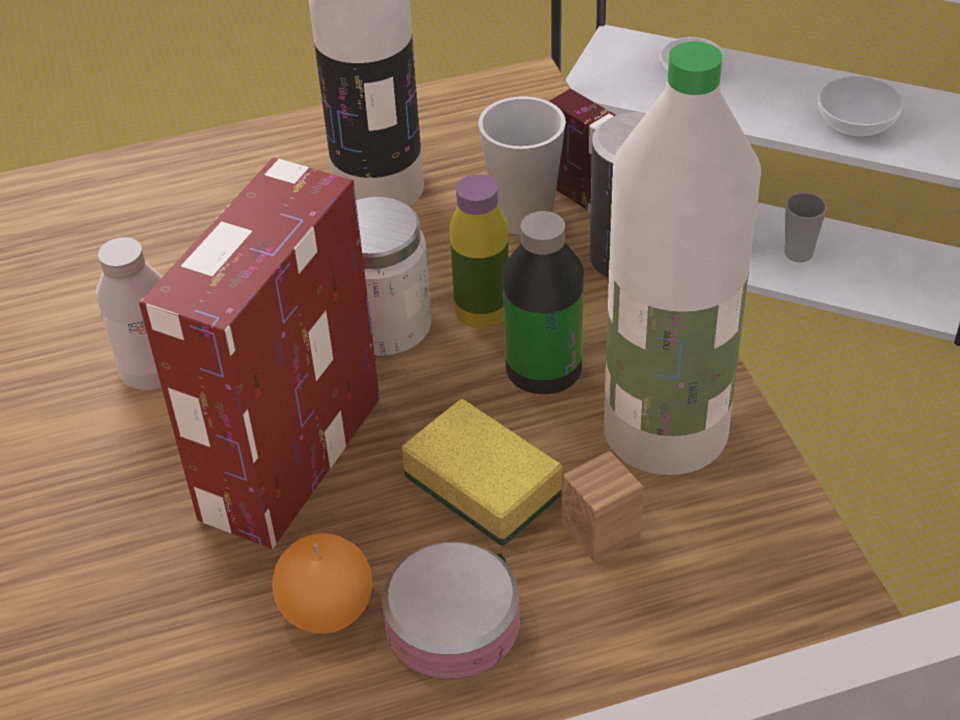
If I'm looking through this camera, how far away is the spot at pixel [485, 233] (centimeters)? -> 108.0
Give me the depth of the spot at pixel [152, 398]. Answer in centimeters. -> 110.2
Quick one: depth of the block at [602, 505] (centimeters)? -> 94.9
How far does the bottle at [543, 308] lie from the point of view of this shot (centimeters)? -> 103.0
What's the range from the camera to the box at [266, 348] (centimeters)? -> 90.8
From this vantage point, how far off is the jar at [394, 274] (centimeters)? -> 106.4
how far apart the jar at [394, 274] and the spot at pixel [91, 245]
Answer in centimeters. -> 30.5
